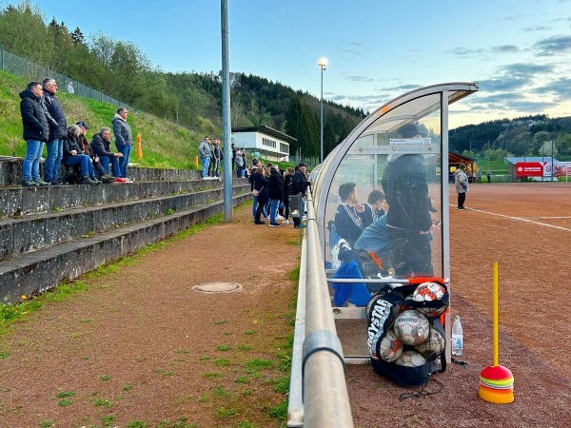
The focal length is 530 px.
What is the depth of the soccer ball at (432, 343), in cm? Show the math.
Edge pixels: (441, 334), (423, 356)
Real size ≈ 25.8 cm
Size in pixels = sqrt((441 - 423)^2 + (356 - 334)^2) = 28 px
Distance = focal length * real size / size in pixels = 530 * 25.8 / 28 = 488.4 cm
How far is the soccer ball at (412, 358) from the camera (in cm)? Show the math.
Edge pixels: (397, 359), (426, 362)
Real size ≈ 27.1 cm
Size in pixels = sqrt((426 - 397)^2 + (362 - 359)^2) = 29 px
Distance = focal length * real size / size in pixels = 530 * 27.1 / 29 = 495.3 cm
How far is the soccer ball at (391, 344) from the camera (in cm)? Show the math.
Edge pixels: (391, 330), (391, 362)
Real size ≈ 30.1 cm
Size in pixels = 362 - 330 = 32 px
Distance = focal length * real size / size in pixels = 530 * 30.1 / 32 = 498.5 cm
